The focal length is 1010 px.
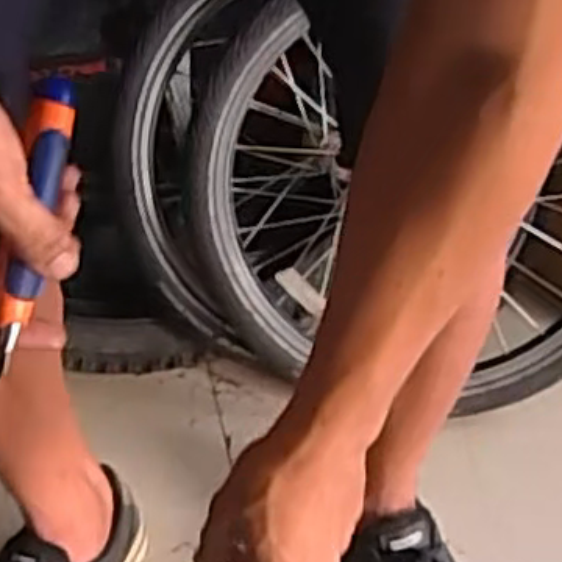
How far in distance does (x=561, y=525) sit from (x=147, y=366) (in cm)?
45.0

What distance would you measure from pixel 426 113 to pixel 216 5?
63.2cm

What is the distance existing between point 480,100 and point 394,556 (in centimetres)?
54.0

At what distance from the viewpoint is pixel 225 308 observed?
3.355 ft

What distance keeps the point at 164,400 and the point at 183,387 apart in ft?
0.08

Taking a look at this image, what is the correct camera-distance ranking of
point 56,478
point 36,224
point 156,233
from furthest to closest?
point 156,233 > point 56,478 > point 36,224

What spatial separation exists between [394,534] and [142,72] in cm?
49.7

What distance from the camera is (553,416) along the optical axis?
1074 mm

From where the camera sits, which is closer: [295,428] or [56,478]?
[295,428]

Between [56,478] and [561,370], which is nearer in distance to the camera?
[56,478]

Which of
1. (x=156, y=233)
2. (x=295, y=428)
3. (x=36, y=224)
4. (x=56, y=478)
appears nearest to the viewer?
(x=36, y=224)

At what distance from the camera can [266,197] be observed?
1.06 meters

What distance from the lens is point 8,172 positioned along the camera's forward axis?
1.536 feet

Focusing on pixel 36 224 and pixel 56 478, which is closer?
pixel 36 224

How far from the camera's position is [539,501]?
1.00 meters

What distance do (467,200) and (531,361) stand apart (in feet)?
2.11

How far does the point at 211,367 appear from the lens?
1.11m

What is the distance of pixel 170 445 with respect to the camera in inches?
42.12

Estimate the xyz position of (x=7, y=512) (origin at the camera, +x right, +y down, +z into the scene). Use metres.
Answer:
(-0.249, 0.209, 0.947)

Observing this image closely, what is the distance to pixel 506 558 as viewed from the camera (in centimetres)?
94.9

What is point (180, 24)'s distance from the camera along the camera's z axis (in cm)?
99.1

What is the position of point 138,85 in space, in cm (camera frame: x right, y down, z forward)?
(-14.1, -19.4, 99.1)

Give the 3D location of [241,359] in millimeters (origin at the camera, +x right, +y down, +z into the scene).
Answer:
(-42, 83, 1088)
